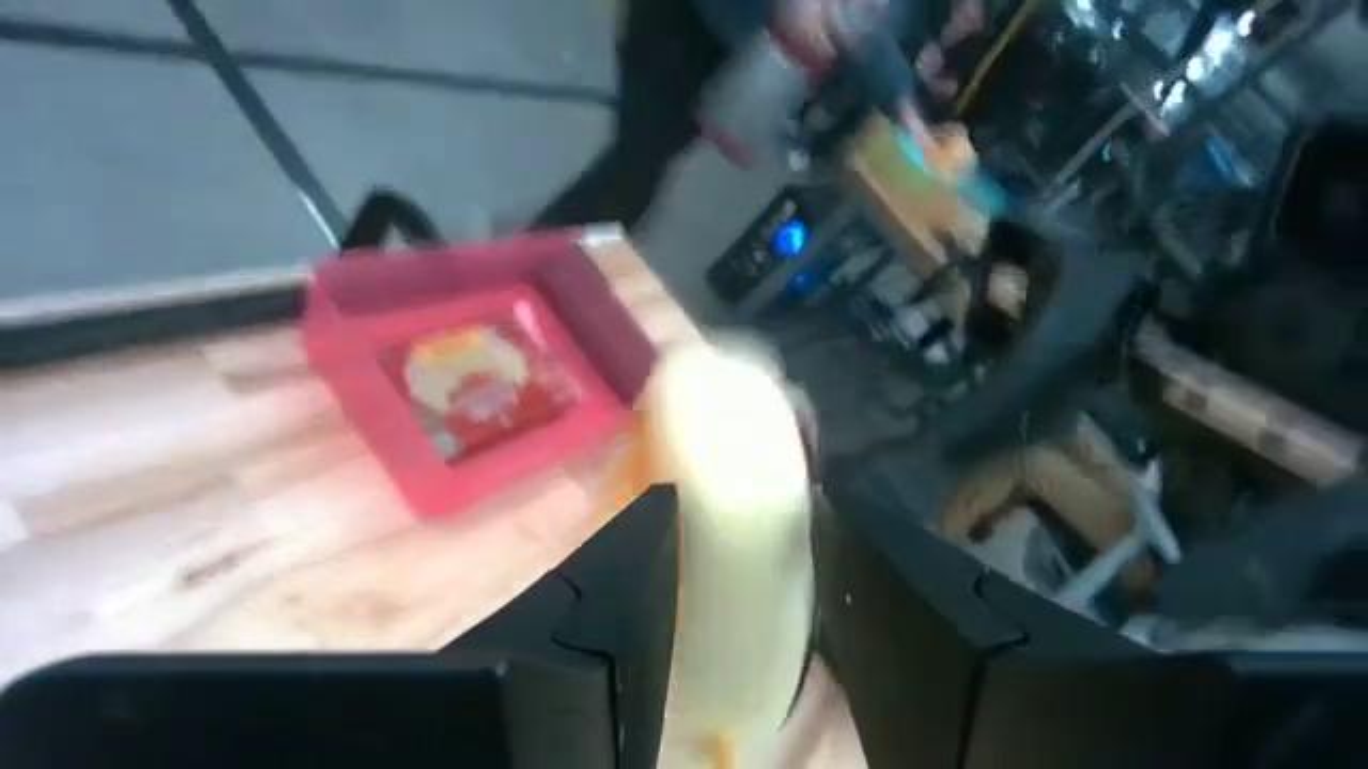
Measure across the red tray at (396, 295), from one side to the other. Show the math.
True size: about 19.0 cm
Edges: (429, 251), (539, 471)
Size in the image = sqrt((539 - 429)^2 + (471 - 251)^2) = 246 px
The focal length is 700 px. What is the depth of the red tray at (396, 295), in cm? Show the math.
Depth = focal length * true size / size in the image = 700 * 19.0 / 246 = 54.1 cm
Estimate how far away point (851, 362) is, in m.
2.748
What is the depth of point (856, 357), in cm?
279.6
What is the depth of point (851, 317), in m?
2.872
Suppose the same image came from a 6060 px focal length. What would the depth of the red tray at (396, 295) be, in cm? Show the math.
Depth = focal length * true size / size in the image = 6060 * 19.0 / 246 = 468.0 cm
